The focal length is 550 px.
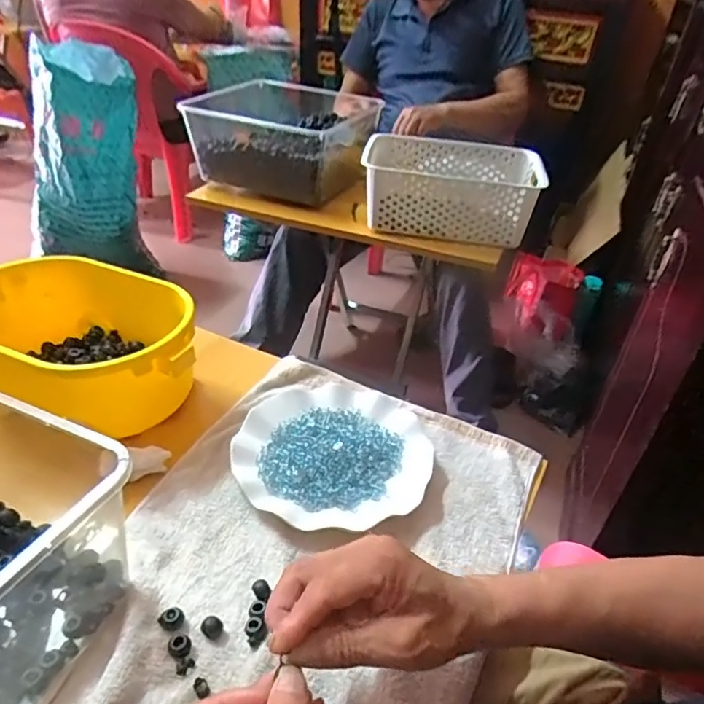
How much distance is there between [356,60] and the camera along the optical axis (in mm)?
1598

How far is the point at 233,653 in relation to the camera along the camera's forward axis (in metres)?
0.369

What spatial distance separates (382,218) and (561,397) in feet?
2.331

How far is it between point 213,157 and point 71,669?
3.081 feet

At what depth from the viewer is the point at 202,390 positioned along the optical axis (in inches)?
24.47

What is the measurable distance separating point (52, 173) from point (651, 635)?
168.3cm

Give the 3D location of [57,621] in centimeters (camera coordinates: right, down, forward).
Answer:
(-20.1, 18.6, 36.3)

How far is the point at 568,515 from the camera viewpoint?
980 mm

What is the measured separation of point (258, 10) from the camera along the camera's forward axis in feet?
8.471

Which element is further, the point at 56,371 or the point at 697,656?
the point at 56,371

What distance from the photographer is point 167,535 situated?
0.446m

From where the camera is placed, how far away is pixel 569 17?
1.592 m

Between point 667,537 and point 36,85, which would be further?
point 36,85

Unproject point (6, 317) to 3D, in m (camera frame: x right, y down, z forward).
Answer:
(-0.367, -0.032, 0.609)

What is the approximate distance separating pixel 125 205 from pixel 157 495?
132.1 centimetres

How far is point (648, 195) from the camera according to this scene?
4.482 ft

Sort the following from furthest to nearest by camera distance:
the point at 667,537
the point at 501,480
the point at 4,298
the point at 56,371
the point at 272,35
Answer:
the point at 272,35 → the point at 667,537 → the point at 4,298 → the point at 501,480 → the point at 56,371

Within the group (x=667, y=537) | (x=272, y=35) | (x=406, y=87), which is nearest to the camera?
(x=667, y=537)

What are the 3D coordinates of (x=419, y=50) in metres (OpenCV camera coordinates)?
(0.183, -0.783, 1.569)

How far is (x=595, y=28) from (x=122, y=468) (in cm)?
170.1

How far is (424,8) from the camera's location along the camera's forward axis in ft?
4.875

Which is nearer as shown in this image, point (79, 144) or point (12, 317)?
point (12, 317)

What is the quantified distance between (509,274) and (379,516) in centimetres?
125.1
